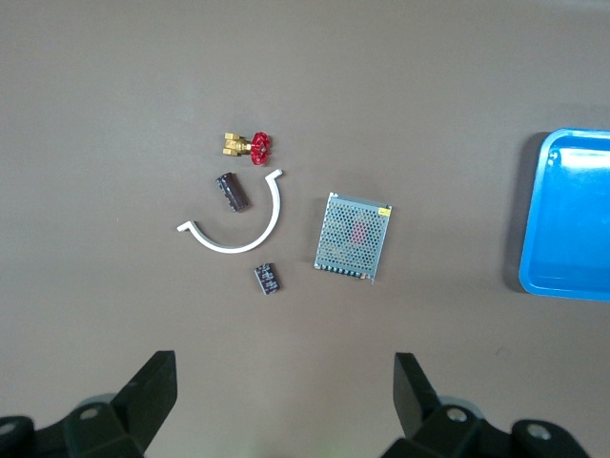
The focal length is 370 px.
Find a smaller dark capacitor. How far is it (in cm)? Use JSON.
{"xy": [268, 279], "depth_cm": 61.9}
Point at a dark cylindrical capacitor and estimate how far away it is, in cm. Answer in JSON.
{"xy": [232, 191], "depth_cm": 59.9}
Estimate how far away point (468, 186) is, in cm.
60.5
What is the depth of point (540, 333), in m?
0.635
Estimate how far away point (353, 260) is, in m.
0.599
